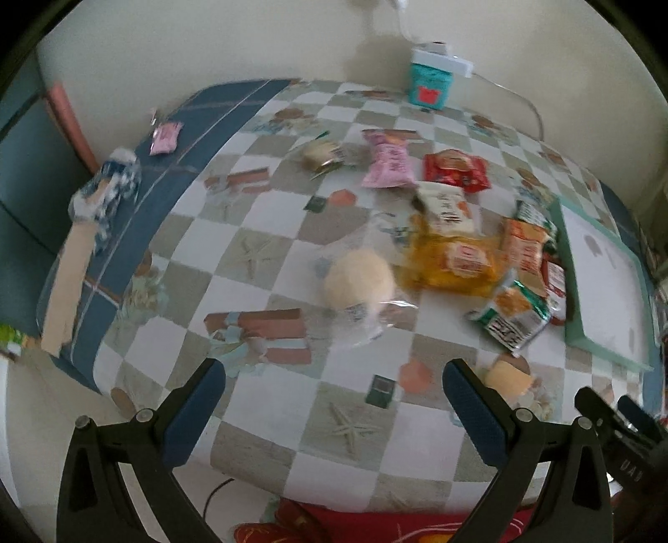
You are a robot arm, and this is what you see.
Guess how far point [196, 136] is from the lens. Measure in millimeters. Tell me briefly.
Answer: The estimated depth of point [196, 136] from the camera is 356 mm.
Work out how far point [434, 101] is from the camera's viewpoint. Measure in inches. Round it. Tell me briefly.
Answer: Relative to the camera, point [434, 101] sits at a depth of 15 in.
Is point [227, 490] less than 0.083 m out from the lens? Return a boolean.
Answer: false
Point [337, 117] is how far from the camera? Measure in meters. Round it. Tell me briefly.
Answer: The camera sees point [337, 117] at a depth of 0.36 m.
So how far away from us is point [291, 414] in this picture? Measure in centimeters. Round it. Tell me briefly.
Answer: Seen from the camera, point [291, 414] lies at a depth of 18 cm.
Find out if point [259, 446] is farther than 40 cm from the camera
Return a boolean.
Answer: false
